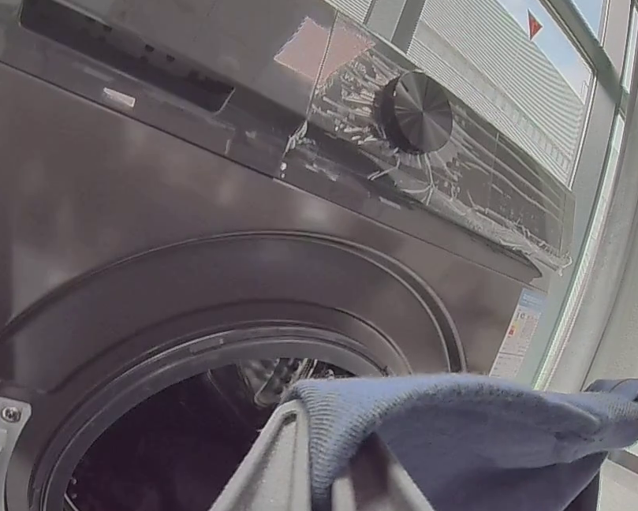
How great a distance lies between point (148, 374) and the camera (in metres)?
0.243

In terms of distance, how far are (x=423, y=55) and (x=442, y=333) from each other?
110.1 cm

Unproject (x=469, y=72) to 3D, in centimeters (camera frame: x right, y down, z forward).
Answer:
(55.0, -64.5, 132.4)

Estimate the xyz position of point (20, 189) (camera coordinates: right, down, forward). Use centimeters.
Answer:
(-15.2, -2.9, 17.8)

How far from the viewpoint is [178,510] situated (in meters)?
0.429

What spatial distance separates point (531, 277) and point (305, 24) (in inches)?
13.58

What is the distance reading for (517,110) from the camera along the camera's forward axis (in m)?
1.542

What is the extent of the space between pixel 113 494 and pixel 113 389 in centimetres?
29.0

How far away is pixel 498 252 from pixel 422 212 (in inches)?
4.51

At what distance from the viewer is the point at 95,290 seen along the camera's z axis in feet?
0.701

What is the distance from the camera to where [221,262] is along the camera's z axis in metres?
0.247

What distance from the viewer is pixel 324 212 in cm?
26.6

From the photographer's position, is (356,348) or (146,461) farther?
(146,461)

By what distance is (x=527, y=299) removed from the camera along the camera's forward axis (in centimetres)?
42.3

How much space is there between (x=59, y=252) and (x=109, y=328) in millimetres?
55

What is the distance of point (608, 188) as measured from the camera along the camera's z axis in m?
1.951

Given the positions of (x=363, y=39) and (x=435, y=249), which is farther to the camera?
(x=435, y=249)

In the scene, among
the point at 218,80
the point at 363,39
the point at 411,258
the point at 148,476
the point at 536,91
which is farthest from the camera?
the point at 536,91

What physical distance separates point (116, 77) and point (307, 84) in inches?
4.31

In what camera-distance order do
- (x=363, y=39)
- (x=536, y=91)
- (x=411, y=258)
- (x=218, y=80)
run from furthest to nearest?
(x=536, y=91) > (x=411, y=258) > (x=363, y=39) > (x=218, y=80)

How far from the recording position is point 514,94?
1.505 meters

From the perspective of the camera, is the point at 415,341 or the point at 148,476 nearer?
the point at 415,341

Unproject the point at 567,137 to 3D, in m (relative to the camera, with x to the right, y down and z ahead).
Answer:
(1.265, -0.557, 1.821)
